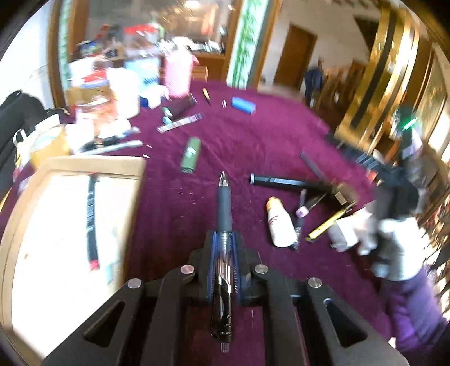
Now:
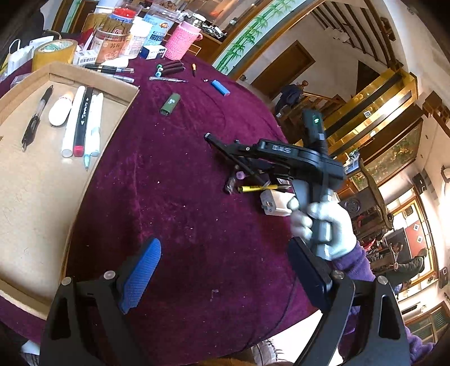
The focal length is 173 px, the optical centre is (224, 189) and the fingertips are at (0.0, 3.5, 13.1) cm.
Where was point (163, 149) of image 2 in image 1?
[198, 222]
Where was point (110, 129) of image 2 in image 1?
[127, 220]
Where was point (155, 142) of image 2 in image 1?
[187, 217]
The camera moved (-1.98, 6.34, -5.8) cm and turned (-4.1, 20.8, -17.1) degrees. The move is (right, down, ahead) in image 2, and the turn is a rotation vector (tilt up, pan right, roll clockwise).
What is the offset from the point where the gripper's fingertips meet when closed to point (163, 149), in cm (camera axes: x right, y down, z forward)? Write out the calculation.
In image 1: (198, 222)
Lens distortion: too large to triangulate
Depth ≈ 23.6 cm
Right of the camera ≈ -8.8 cm
Down from the camera ≈ -5.8 cm
Offset = (right, down, depth) − fingertips = (-8.8, -5.8, 23.6) − (0.0, 3.5, 13.1) = (-8.8, -9.3, 10.5) cm
Would closing now pinch that exact spot? no
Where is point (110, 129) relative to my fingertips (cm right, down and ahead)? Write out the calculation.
In image 1: (127, 220)
Lens distortion: too large to triangulate
Depth ≈ 18.8 cm
Right of the camera ≈ -15.4 cm
Down from the camera ≈ -8.2 cm
Offset = (right, down, depth) − fingertips = (-15.4, -8.2, 18.8) − (0.0, 3.5, 13.1) = (-15.4, -11.7, 5.7) cm
Would closing now pinch that exact spot? no
